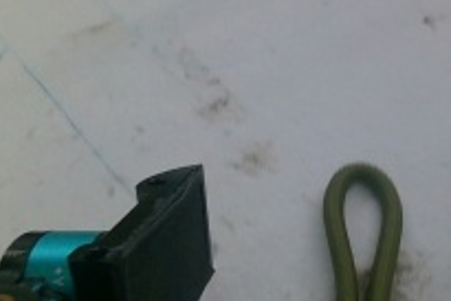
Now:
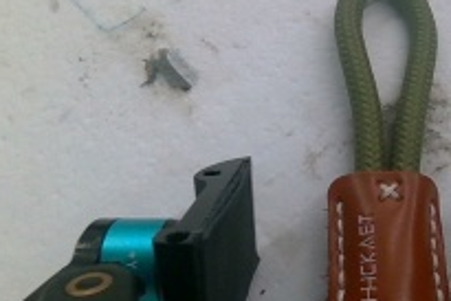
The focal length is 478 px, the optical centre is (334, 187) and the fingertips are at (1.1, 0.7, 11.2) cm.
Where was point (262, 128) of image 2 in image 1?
[266, 291]
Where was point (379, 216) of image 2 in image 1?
out of view
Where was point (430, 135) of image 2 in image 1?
[397, 296]
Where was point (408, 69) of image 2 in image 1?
[380, 240]
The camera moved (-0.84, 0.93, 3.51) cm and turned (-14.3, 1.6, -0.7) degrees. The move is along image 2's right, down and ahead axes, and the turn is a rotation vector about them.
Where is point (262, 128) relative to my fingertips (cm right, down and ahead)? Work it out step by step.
Same point in image 1: (266, 291)
Lens distortion: small
Without the rotation = (266, 291) rotated by (14.3, -1.6, 0.7) degrees = (253, 169)
Parallax in y = 169 - 128 = 41 px
Pixels from centre = 169 - 187 = -18 px
Depth = (focal length * move down - pixels from centre * move ahead) / parallax = (478 * 0.93 - (-18) * 3.51) / 41 = (444.54 - (-63.18)) / 41 = 507.72 / 41 = 12.4 cm
Right of the camera = (x - centre x) * depth / focal length = (262 - 334) * 12.4 / 478 = -1.9 cm
Down from the camera = (y - centre y) * depth / focal length = (128 - 187) * 12.4 / 478 = -1.5 cm
From the fingertips = (right, down, depth) - fingertips = (-1.9, -1.5, 12.4) - (1.1, 0.7, 11.2) = (-3.0, -2.2, 1.2) cm
Would the fingertips close on that exact spot? no
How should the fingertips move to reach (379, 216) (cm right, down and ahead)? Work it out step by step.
Same point in image 1: out of view, so can't triangulate
Depth by eye: about 9.6 cm
Right of the camera = (x - centre x) * depth / focal length = (379 - 334) * 9.6 / 478 = 0.9 cm
Down from the camera = (y - centre y) * depth / focal length = (216 - 187) * 9.6 / 478 = 0.6 cm
From the fingertips = (right, down, depth) - fingertips = (0.9, 0.6, 9.6) - (1.1, 0.7, 11.2) = (-0.2, -0.1, -1.6) cm
Would the fingertips close on that exact spot? yes
